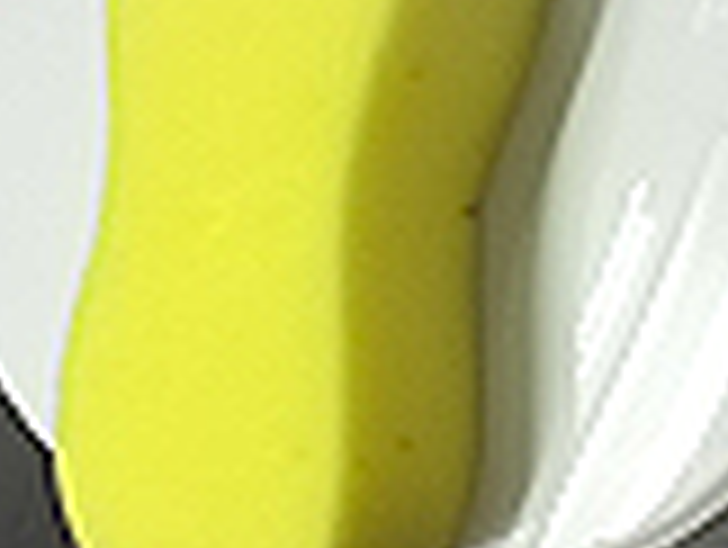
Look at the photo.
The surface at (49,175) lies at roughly 39.1 centimetres from the camera.
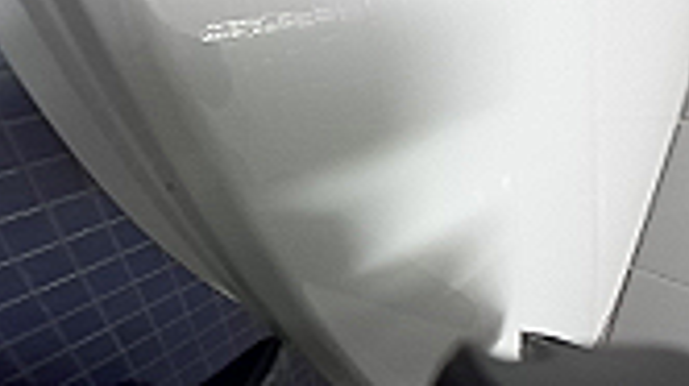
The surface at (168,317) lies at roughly 61.0 centimetres from the camera.
